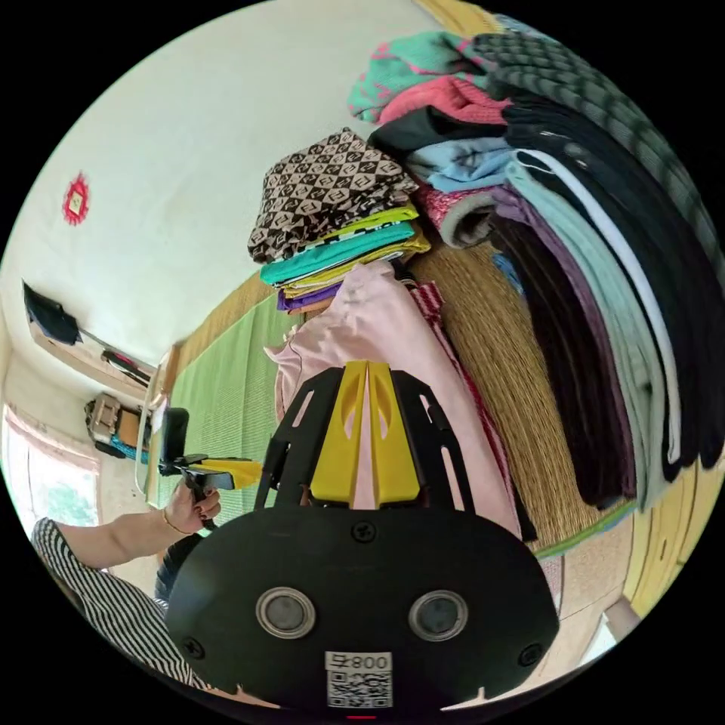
depth at the spot at pixel [523, 285] (cm) ... 19.2
the spot at pixel [251, 384] depth estimate (cm) ... 57.4
the spot at pixel [372, 187] depth estimate (cm) ... 26.2
3D distance between the spot at pixel [251, 384] and the spot at pixel [523, 285] (cm) ... 66.0
